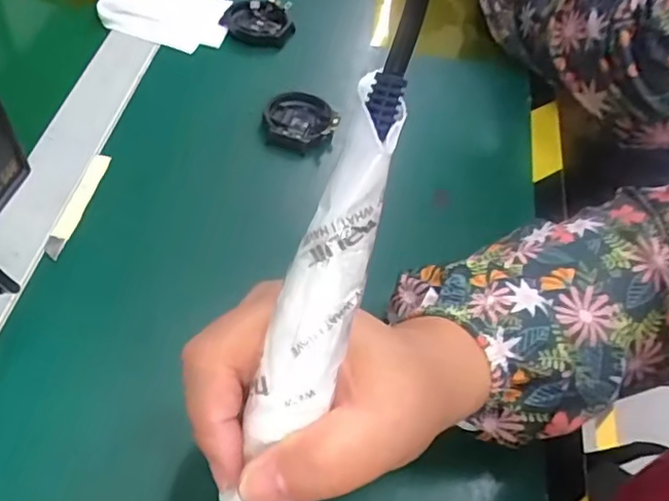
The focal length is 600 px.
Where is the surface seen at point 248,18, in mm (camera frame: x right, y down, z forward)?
(-75, -191, 501)

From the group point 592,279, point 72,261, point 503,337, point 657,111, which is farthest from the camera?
point 657,111

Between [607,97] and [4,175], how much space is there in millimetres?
406

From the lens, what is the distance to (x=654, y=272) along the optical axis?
0.302 metres

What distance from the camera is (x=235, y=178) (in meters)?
0.444

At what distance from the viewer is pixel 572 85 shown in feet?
1.589

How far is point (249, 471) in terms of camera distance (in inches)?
6.57

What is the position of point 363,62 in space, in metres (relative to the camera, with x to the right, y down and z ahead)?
(0.019, -0.150, 0.496)

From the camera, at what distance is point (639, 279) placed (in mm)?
296

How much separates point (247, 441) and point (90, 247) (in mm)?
214

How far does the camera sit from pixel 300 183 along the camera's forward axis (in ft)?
1.486

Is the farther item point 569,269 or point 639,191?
point 639,191

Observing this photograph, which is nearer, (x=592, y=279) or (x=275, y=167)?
(x=592, y=279)

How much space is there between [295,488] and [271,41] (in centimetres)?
38.6

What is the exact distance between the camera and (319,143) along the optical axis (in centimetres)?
41.3

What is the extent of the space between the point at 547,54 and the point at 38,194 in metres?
0.387

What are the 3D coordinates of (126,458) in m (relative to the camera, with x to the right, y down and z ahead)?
(-0.104, 0.104, 0.281)

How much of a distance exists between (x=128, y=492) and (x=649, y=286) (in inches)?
10.30

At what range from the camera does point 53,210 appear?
345mm

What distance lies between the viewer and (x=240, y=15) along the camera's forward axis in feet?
1.633

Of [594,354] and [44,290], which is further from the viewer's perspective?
[44,290]

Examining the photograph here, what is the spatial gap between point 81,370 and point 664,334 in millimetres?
282

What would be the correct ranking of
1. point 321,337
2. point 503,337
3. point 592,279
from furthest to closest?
point 592,279, point 503,337, point 321,337
